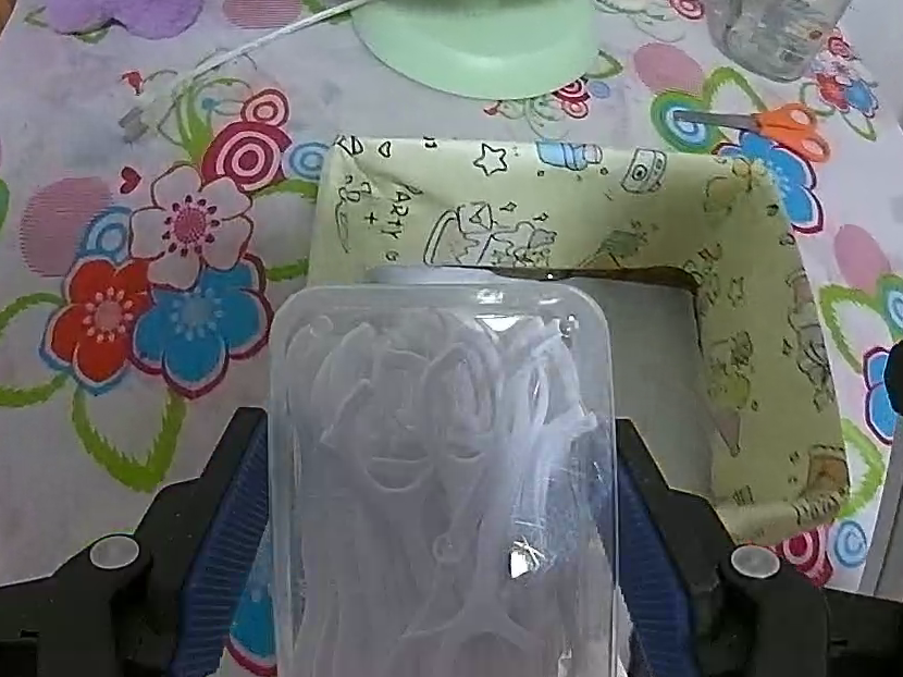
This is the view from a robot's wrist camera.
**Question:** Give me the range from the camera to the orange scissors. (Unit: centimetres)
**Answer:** 43.6

